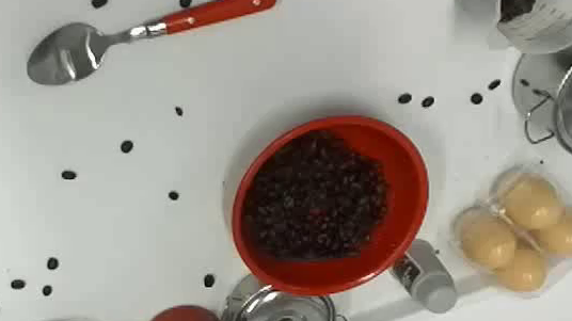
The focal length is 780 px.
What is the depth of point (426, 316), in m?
0.801
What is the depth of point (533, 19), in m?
0.637
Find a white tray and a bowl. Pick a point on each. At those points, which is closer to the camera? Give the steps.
White tray: pixel (361, 41), depth ≈ 62.5 cm
Bowl: pixel (308, 278), depth ≈ 70.8 cm
Comparison: 62.5 < 70.8
Answer: white tray
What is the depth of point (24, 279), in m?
0.697
